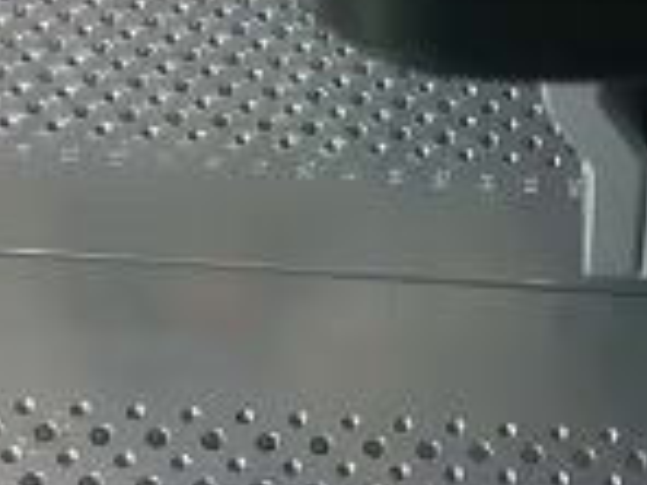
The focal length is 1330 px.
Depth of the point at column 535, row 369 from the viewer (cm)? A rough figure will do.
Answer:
53 centimetres.
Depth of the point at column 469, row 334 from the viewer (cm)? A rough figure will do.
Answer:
54 centimetres.
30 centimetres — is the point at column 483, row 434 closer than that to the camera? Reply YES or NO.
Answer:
NO.
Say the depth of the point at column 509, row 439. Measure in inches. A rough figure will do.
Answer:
20 inches.
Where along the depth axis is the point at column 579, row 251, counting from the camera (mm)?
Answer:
563 millimetres.
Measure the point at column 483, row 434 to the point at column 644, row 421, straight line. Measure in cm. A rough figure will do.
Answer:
6 centimetres.
